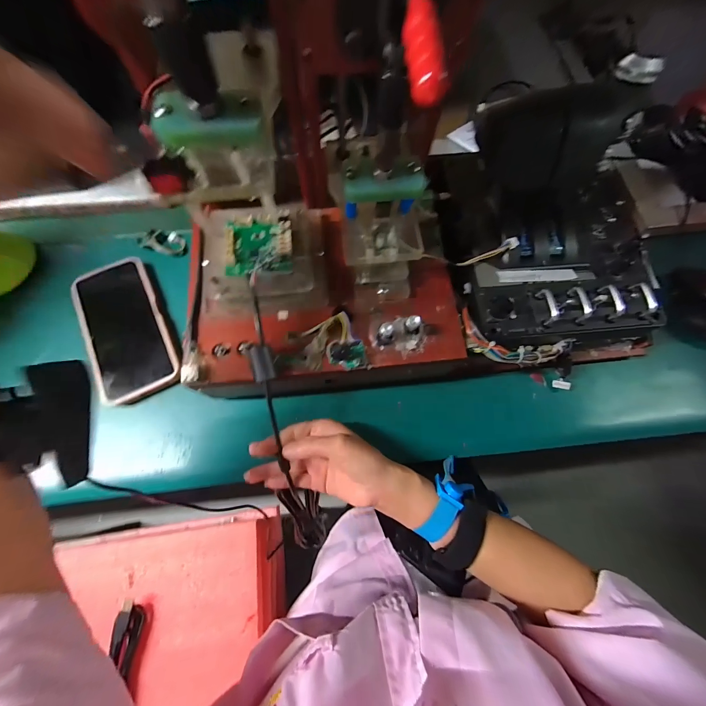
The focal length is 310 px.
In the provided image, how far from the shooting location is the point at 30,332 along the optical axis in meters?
0.37

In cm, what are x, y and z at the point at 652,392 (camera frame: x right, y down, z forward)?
(34.6, 4.6, 35.8)

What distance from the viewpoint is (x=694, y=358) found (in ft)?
1.21

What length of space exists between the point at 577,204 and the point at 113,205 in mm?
570

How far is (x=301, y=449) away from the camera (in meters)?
0.27

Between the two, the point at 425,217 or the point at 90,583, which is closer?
the point at 425,217

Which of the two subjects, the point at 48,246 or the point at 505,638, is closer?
the point at 505,638

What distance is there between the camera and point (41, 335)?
37.4 centimetres

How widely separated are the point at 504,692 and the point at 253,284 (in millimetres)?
314

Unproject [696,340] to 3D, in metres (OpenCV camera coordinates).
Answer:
(0.409, -0.014, 0.368)

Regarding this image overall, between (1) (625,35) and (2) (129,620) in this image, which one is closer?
(2) (129,620)

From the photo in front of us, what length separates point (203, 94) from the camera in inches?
6.48

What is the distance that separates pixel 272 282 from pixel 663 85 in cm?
88.6

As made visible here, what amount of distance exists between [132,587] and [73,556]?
0.10 m

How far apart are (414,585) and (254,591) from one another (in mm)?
222

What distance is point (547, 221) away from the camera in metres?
0.32

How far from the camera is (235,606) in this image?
41.5cm

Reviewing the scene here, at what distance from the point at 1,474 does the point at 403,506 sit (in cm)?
26.1

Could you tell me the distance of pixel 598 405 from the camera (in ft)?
1.17

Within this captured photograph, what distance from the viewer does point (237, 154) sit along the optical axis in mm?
192

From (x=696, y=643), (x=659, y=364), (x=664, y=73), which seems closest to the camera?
(x=696, y=643)

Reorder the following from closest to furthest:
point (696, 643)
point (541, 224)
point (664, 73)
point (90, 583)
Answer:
point (696, 643) → point (541, 224) → point (90, 583) → point (664, 73)

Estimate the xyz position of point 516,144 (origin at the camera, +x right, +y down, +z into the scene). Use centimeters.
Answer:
(15.3, -19.4, 28.9)
